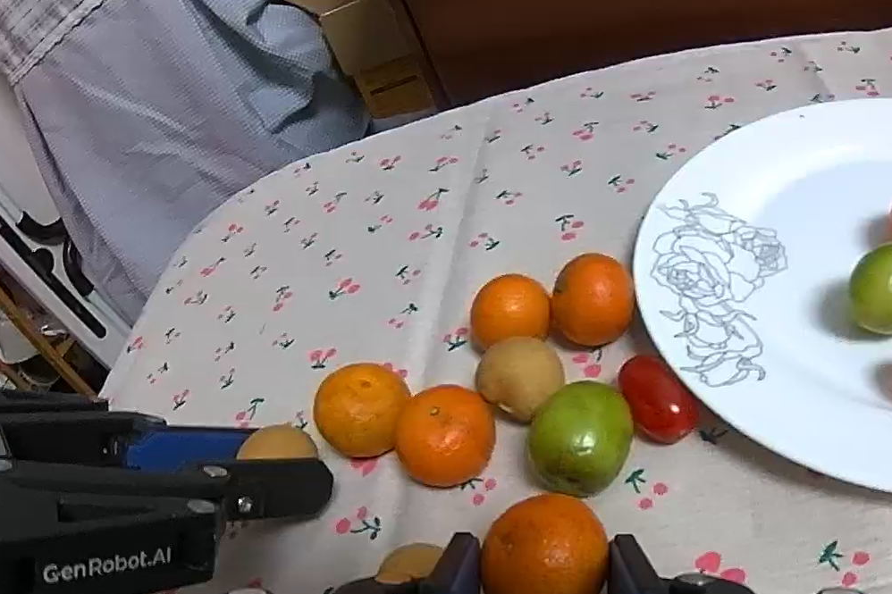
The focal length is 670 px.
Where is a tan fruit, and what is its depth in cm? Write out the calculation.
Location: (521, 379)
Edge pixels: (491, 404), (548, 343)
Apparent span = sqrt((548 - 491)^2 + (404 - 343)^2) = 83 px
Real span ≈ 2.6 cm
Distance from the camera = focal length * real span / apparent span = 670 * 2.6 / 83 = 21.0 cm
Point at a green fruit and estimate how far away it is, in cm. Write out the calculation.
Location: (581, 437)
Edge pixels: (526, 439), (632, 439)
Apparent span = 632 - 526 = 106 px
Real span ≈ 3.0 cm
Distance from the camera = focal length * real span / apparent span = 670 * 3.0 / 106 = 19.0 cm
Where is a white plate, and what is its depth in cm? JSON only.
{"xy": [800, 187], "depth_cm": 24.7}
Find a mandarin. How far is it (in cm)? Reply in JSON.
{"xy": [543, 559], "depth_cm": 13.3}
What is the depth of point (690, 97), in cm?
32.0
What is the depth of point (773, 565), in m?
0.162
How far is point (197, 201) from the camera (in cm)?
59.5
